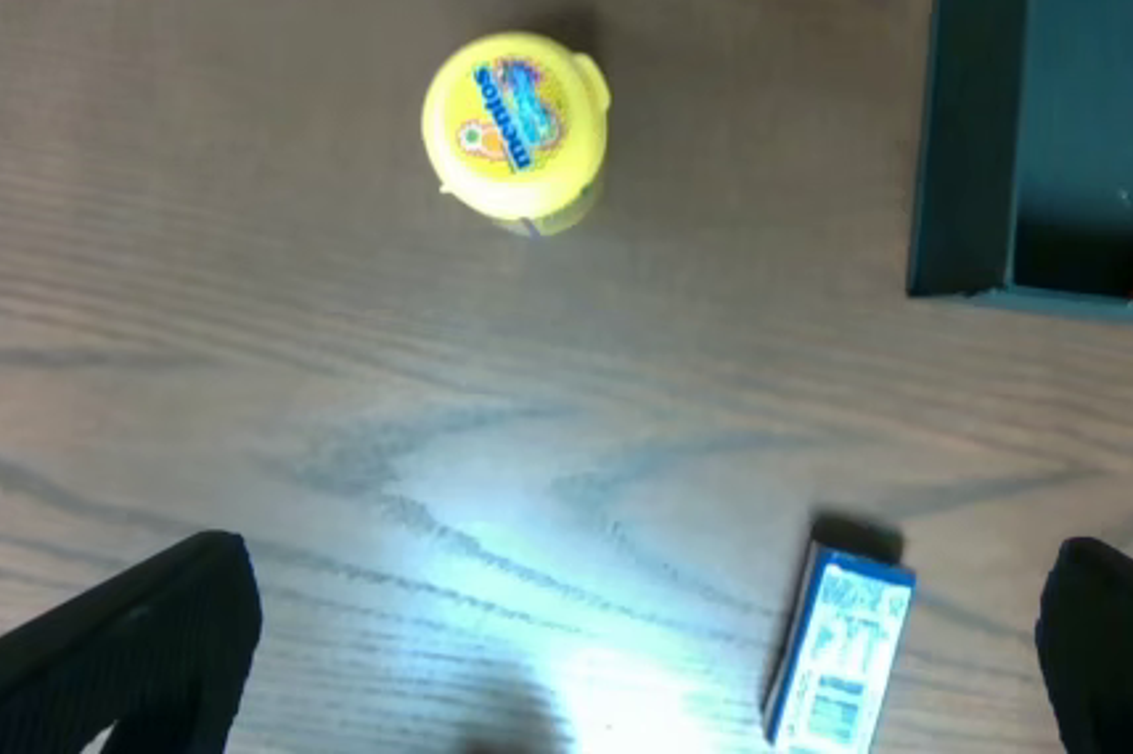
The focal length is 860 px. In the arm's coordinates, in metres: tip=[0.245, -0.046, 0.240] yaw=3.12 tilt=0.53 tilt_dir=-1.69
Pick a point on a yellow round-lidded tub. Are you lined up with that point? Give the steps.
Yellow round-lidded tub: at (520, 96)
Going straight down, the gripper lands at: (600, 406)
Error right in the picture ≈ -0.027 m
Error up in the picture ≈ 0.098 m
Picture right, in the arm's axes = (cos(yaw), sin(yaw)) = (cos(3.12), sin(3.12)) = (-1.000, 0.022)
Picture up, in the arm's axes = (-sin(yaw), cos(yaw)) = (-0.022, -1.000)
Move = error right · picture right + error up · picture up = -0.027 · (-1.000, 0.022) + 0.098 · (-0.022, -1.000) = (0.025, -0.099) m
Target = tip + move = (0.245, -0.046) + (0.025, -0.099) = (0.270, -0.145) m
Distance to move = √(0.025² + (-0.099)²) = 0.102 m
Lined up (within 0.02 m)? 0.102 ≥ 0.02, so no
